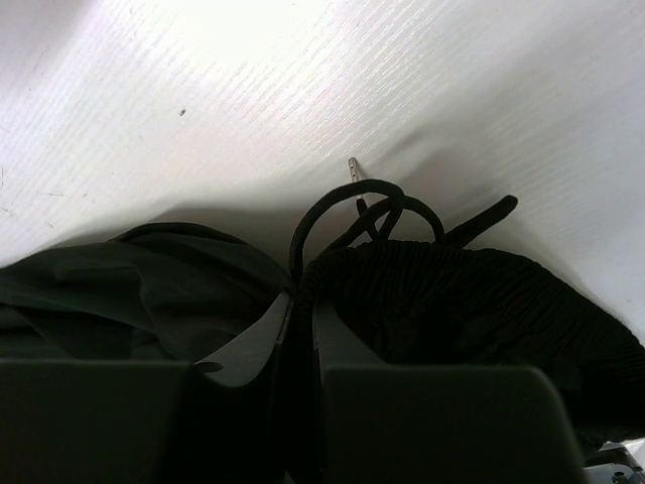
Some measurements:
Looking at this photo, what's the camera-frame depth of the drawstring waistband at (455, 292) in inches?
Approximately 7.1 in.
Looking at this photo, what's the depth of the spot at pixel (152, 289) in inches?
Approximately 8.7 in.
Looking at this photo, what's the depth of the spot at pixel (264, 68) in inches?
Approximately 6.5 in.
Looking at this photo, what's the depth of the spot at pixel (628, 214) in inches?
Approximately 7.0 in.
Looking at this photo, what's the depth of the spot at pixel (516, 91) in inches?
Approximately 6.1 in.
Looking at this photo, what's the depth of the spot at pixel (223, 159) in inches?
Approximately 7.6 in.
